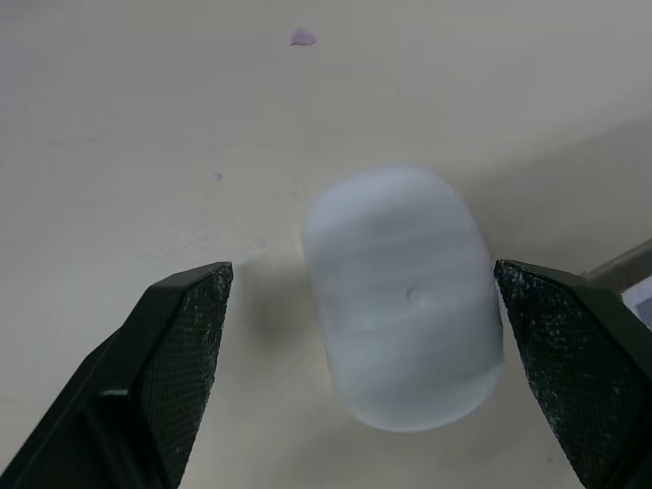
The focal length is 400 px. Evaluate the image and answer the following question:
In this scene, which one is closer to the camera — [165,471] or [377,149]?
[165,471]

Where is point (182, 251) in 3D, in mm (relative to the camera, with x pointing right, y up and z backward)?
(-43, -2, -117)

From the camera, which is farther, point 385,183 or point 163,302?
point 385,183

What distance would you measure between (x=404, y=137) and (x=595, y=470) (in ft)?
0.30

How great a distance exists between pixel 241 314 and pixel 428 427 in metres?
0.06

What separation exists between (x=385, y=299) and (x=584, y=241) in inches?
2.78

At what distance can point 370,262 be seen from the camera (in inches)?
3.60

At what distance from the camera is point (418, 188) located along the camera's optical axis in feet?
0.32

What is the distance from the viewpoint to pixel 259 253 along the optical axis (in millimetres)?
116

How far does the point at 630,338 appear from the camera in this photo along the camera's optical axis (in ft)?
0.20

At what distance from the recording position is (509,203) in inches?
4.70

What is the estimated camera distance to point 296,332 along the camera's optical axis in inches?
4.36

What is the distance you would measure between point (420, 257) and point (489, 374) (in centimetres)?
3.3

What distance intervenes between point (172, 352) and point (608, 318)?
73 millimetres

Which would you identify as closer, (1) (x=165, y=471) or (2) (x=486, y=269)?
(1) (x=165, y=471)

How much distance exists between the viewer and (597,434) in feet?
0.21

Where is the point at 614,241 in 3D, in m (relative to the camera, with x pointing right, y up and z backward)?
(0.086, 0.001, -0.118)

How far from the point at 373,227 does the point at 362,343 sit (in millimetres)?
27

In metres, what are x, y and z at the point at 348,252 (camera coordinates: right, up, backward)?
(0.005, -0.002, -0.093)

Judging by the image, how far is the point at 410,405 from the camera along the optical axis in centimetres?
8.9

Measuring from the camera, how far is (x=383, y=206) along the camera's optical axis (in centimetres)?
9.4
